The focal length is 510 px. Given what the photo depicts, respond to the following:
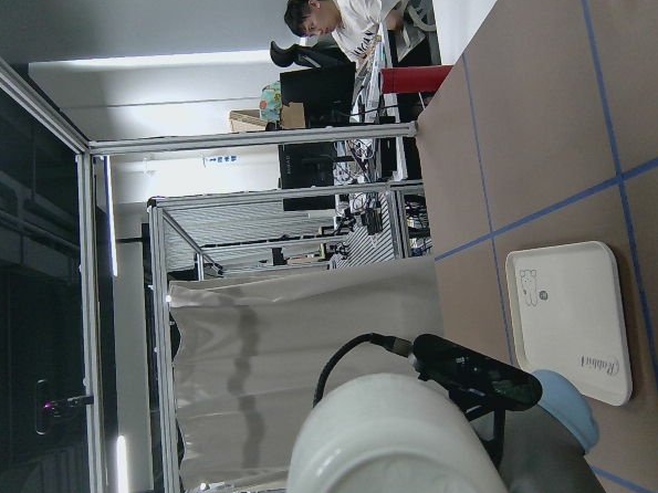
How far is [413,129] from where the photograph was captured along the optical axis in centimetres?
146.2

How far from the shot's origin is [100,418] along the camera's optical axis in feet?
4.329

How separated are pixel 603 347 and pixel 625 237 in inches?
6.36

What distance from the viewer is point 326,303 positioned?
6.428ft

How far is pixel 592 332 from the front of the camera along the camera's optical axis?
720mm

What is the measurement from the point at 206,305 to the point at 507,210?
1298mm

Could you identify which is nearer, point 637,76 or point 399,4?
point 637,76

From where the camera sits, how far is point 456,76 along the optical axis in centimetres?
114.6

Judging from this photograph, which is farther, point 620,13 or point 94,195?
point 94,195

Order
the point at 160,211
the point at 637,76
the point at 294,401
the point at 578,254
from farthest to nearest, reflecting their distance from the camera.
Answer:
the point at 160,211 > the point at 294,401 > the point at 578,254 > the point at 637,76

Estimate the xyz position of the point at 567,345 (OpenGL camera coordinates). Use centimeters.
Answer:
(37.1, -15.4, -78.6)

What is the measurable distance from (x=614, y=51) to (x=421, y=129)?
2.675ft

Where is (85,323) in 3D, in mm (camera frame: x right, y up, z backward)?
(-621, -196, -1317)

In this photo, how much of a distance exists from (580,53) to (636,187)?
0.212 meters

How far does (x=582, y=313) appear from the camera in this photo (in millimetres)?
742

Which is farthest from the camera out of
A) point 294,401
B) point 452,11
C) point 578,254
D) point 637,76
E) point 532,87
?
point 294,401

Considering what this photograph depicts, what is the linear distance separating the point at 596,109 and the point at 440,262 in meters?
0.741

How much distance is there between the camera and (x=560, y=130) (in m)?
0.761

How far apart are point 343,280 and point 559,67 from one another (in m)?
1.300

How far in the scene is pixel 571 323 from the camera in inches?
30.48

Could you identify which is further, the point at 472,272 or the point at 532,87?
the point at 472,272

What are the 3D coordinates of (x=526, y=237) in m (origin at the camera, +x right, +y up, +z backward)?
(0.348, 0.016, -0.892)

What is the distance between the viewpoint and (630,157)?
24.28 inches
